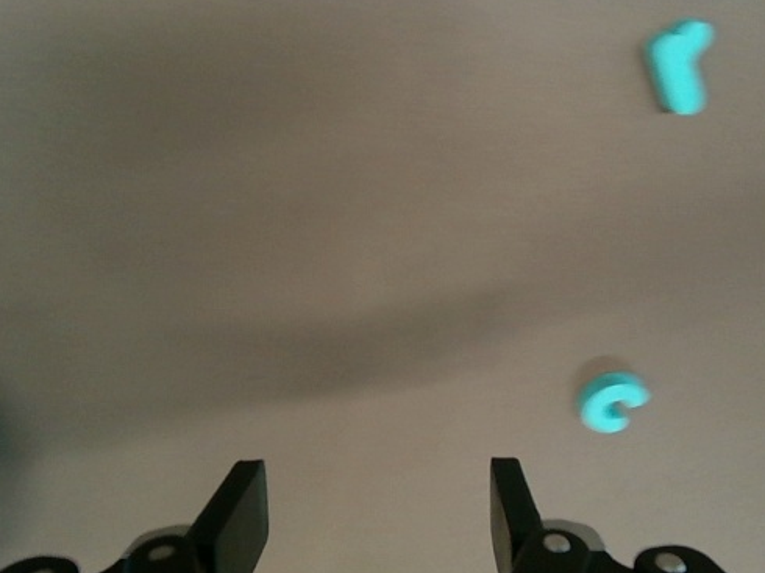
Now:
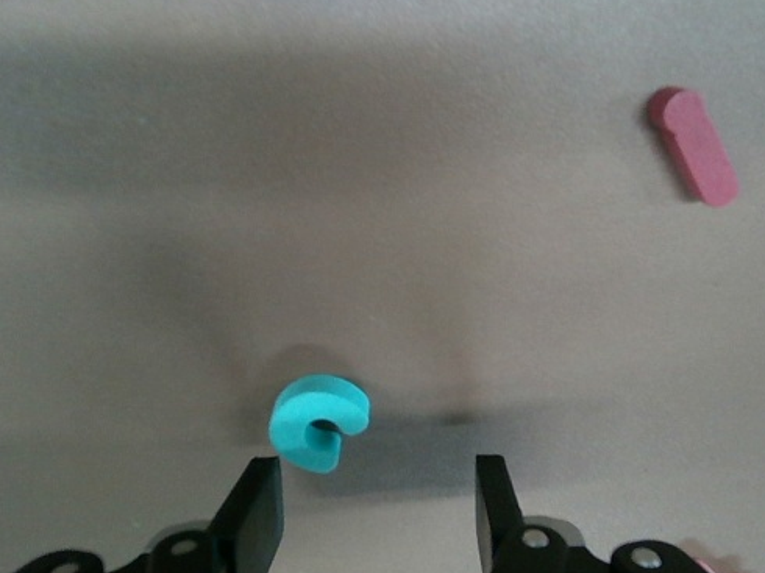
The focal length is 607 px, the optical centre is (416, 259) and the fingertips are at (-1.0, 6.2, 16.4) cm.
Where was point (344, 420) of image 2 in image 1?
[629, 399]
